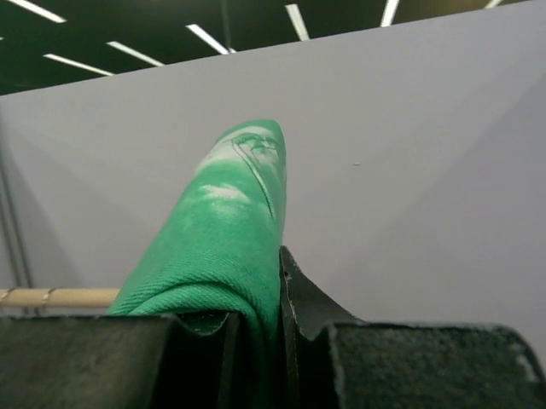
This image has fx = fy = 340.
From the viewpoint of this photo, the point at column 403, row 31 is 56.0 cm away.
The camera depth at the point at column 89, row 162 is 74.4 cm.
The camera sees the point at column 426, row 354 at a depth of 3.2 cm.
The image puts the point at column 417, row 118 at a depth of 57.9 cm.
The z-distance from the camera to the point at column 215, row 134 is 66.7 cm.
